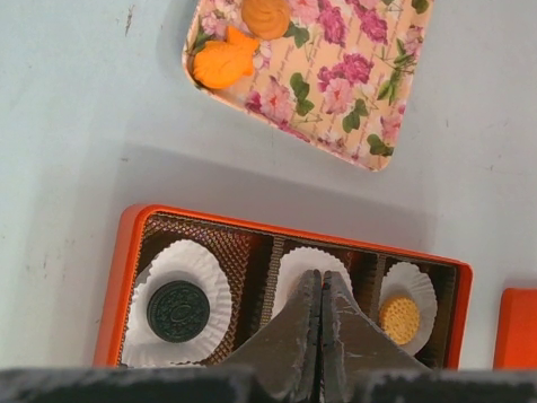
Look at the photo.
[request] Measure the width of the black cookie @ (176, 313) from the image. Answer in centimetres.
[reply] 4.6 centimetres
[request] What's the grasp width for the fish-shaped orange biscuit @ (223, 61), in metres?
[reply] 0.036 metres
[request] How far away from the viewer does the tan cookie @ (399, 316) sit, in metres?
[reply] 0.483 metres
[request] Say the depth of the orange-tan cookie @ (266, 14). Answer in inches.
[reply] 15.5 inches
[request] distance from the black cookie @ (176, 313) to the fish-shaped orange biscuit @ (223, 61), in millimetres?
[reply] 194 millimetres
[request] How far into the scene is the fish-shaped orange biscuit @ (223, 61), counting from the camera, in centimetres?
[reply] 37.0 centimetres
